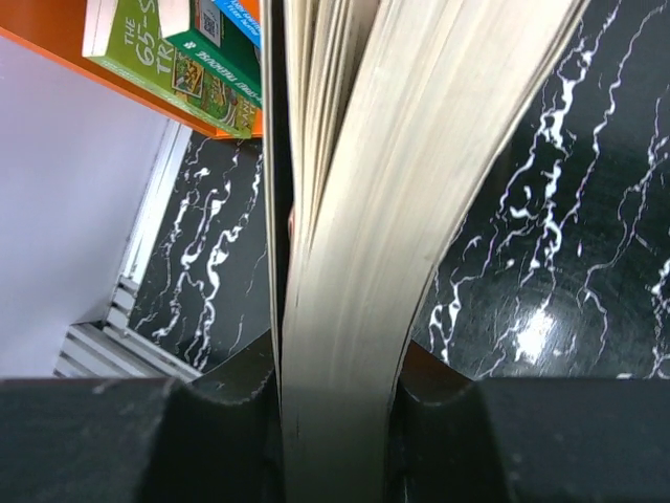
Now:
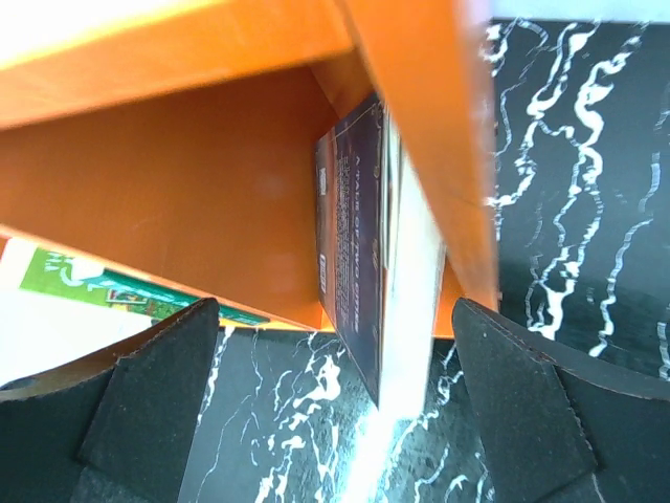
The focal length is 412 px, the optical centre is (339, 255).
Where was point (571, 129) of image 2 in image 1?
out of view
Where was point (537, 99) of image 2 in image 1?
out of view
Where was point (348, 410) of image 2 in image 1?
hidden
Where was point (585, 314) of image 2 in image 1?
[593, 98]
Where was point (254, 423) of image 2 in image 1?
hidden
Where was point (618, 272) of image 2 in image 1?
[628, 58]
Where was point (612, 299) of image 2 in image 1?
[619, 82]
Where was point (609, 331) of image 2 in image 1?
[612, 111]
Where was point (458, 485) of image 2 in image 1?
[474, 244]
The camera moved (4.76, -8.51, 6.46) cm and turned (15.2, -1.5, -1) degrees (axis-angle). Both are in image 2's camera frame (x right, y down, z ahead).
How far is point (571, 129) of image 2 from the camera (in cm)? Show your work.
In image 1: out of view, so can't triangulate
Depth ≈ 36.9 cm
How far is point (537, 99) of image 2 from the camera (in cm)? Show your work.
In image 1: out of view, so can't triangulate
Depth ≈ 38.9 cm
